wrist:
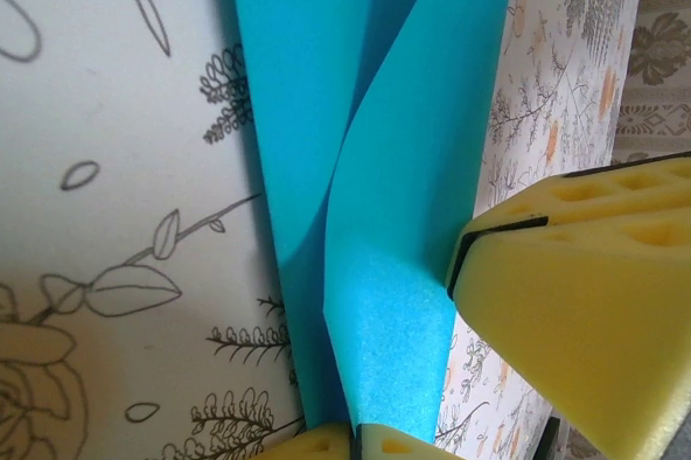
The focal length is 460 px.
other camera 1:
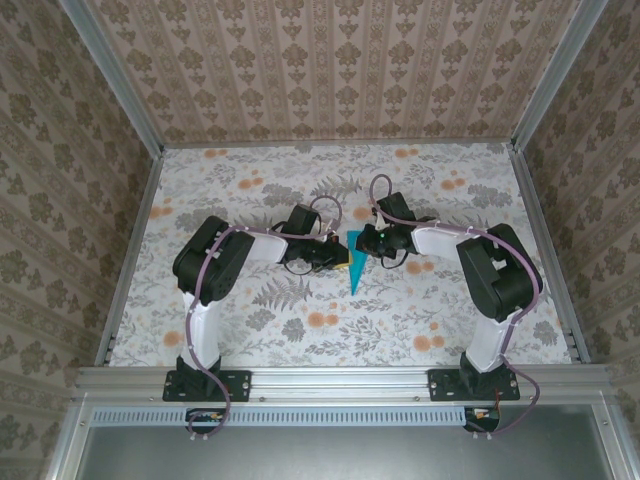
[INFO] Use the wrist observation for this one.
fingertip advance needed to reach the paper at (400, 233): 0.6 inches
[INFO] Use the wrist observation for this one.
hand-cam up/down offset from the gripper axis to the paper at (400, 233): 1.6 inches up
